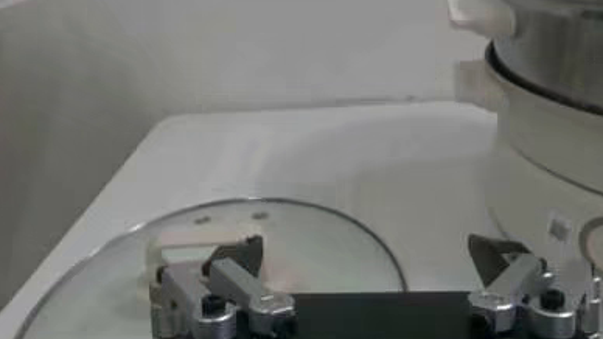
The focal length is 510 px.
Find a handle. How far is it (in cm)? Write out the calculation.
Pixel: (479, 13)
Opposite edges: (448, 13), (513, 13)
Apparent size = 513 - 448 = 65 px
Actual size ~ 4.6 cm
Distance = focal length * actual size / apparent size = 510 * 4.6 / 65 = 36.1 cm
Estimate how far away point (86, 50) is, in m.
0.719
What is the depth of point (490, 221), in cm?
46.6
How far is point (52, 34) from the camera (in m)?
0.711
